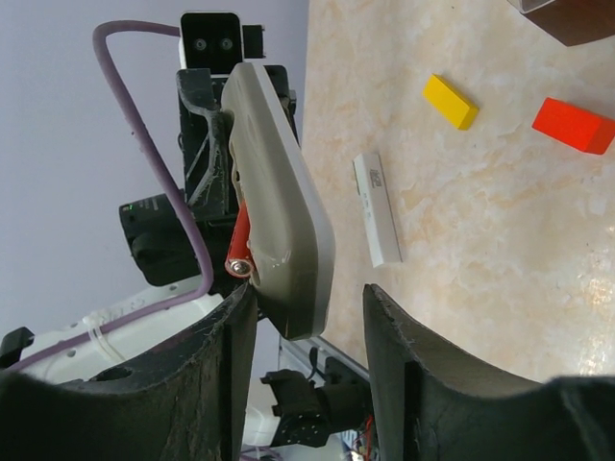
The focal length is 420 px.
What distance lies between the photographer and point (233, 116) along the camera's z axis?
0.179m

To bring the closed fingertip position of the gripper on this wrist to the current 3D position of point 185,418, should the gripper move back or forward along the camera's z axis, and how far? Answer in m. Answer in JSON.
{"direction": "back", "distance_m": 0.080}

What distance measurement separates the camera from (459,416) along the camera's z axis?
5.2 cm

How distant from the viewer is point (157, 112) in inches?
28.09

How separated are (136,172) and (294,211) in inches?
26.17

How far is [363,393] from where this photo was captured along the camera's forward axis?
564 mm

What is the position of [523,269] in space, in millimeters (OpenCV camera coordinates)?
(192, 34, 360)

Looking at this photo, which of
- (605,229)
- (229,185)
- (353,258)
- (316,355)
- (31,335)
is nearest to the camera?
(229,185)

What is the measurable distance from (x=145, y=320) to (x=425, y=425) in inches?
13.00

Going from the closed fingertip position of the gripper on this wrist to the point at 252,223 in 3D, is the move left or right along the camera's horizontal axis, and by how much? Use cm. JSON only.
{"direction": "left", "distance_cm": 1.8}

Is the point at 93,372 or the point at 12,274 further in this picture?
the point at 12,274

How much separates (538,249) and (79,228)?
0.661m

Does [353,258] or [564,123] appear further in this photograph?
[353,258]

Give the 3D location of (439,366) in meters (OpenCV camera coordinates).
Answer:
(0.025, 0.026, 0.077)

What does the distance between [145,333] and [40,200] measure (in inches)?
17.05

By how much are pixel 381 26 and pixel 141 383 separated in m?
0.588

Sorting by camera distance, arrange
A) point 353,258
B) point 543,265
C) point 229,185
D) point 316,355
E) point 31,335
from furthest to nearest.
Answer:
1. point 316,355
2. point 353,258
3. point 31,335
4. point 543,265
5. point 229,185

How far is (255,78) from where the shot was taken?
7.13 inches

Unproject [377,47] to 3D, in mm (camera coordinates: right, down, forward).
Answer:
(96, -250, 564)

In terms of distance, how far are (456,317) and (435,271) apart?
0.056 metres

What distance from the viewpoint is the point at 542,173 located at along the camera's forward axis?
344 mm

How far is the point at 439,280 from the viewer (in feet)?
1.488

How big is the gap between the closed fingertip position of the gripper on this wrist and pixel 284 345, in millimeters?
722

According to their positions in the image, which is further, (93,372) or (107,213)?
(107,213)

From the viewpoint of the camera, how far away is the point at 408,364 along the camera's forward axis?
80 millimetres

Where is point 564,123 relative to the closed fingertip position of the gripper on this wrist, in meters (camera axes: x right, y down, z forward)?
(0.191, -0.102, 0.153)

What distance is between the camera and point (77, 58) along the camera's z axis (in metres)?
0.657
